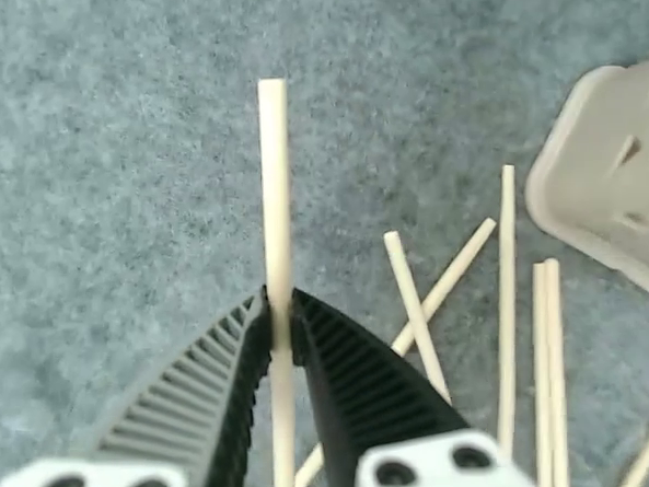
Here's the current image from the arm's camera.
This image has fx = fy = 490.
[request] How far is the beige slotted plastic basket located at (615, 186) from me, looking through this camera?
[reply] About 15.5 centimeters.
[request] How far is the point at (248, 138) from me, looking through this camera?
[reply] About 18.4 centimeters.
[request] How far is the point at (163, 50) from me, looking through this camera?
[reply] About 17.8 centimeters.
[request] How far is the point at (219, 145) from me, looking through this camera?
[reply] About 18.3 centimeters.
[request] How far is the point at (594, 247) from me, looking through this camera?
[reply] About 19.7 centimeters.
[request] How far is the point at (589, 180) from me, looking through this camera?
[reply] About 16.8 centimeters.
